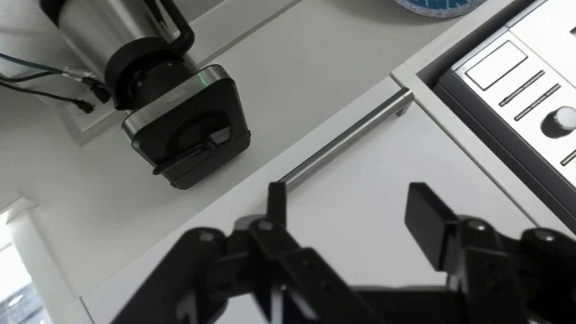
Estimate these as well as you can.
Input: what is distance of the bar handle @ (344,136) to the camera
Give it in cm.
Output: 36.4
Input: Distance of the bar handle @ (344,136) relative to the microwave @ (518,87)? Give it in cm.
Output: 20.7
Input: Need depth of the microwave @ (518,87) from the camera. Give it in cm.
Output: 40.7
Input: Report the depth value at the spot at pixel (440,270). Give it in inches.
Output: 5.5
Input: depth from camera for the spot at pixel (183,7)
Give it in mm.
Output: 807
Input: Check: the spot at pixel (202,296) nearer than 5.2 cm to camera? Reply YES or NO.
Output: NO
